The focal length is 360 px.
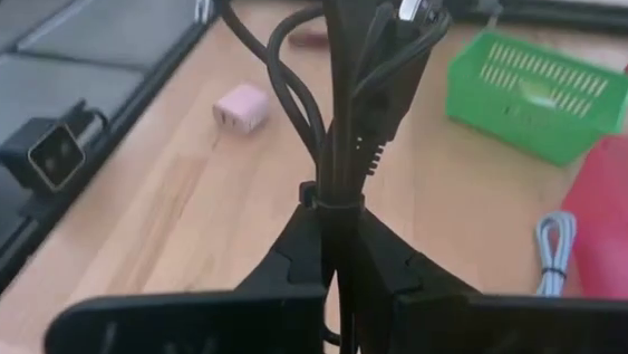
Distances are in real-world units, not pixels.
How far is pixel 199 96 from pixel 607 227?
37.7cm

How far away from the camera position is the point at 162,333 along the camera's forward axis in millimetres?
34

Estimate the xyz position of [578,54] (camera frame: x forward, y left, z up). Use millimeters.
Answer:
(506, -365, 170)

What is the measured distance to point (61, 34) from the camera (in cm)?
208.3

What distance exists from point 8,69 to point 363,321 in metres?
2.424

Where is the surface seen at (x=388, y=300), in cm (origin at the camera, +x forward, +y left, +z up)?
(6.2, -1.3, -2.1)

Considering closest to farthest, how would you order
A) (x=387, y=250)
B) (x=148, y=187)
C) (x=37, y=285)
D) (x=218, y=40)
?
(x=387, y=250) → (x=37, y=285) → (x=148, y=187) → (x=218, y=40)

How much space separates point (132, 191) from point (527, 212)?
33.5cm

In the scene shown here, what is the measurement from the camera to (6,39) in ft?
6.616

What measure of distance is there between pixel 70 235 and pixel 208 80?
22.3 centimetres

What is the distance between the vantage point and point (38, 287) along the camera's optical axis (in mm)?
241

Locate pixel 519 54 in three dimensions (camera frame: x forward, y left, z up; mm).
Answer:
(404, -227, 136)

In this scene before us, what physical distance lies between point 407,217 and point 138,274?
0.686 feet

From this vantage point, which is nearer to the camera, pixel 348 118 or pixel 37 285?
pixel 348 118

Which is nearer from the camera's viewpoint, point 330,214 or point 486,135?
point 330,214

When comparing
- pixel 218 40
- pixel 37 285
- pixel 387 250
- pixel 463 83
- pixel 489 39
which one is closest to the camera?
pixel 387 250

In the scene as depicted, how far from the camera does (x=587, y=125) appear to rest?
0.307 meters

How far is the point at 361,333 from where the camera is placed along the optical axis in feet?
0.250

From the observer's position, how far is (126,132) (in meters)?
0.352

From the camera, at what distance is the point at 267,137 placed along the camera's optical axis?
35.5 centimetres

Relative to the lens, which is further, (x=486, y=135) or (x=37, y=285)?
(x=486, y=135)

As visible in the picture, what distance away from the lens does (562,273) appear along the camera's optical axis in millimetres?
253
